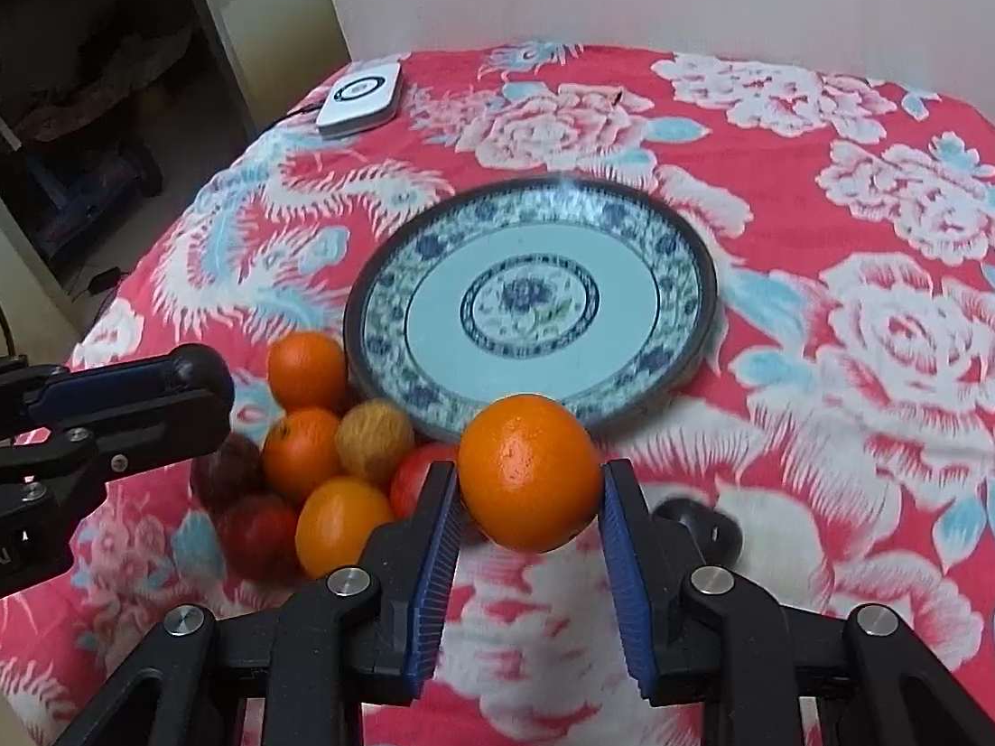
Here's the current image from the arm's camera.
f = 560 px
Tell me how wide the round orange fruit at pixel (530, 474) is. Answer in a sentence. Side to side, the width of the round orange fruit at pixel (530, 474) is about 2.9 centimetres.
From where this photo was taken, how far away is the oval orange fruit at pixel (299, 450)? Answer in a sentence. The image puts the oval orange fruit at pixel (299, 450) at a depth of 16.7 centimetres.
